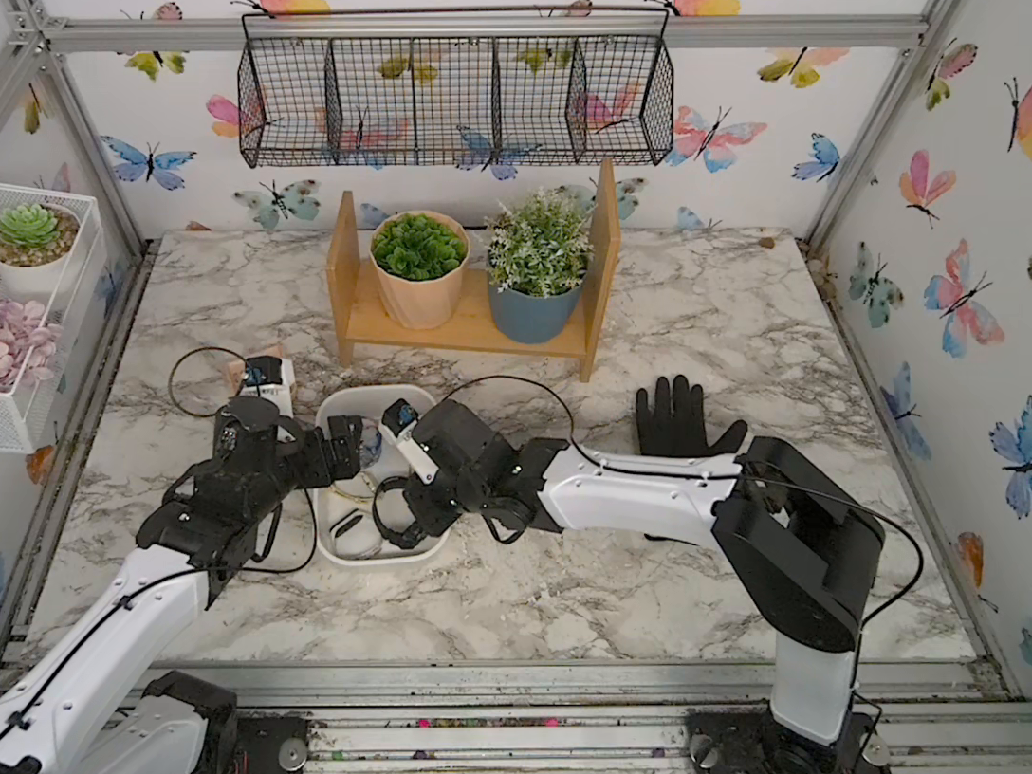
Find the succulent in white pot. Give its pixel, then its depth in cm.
(29, 245), 72.5 cm
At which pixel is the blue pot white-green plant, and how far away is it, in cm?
(538, 253), 89.8 cm
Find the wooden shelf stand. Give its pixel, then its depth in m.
(361, 325), 1.022 m
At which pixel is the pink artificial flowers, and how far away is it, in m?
(4, 344), 0.634 m
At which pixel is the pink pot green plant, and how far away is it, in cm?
(418, 256), 94.6 cm
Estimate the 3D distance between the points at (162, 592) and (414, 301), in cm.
49.8
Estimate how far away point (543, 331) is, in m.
1.02
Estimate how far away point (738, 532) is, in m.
0.48
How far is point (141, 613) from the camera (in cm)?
51.6
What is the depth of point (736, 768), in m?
0.74
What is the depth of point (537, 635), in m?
0.83
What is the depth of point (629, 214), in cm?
124.9
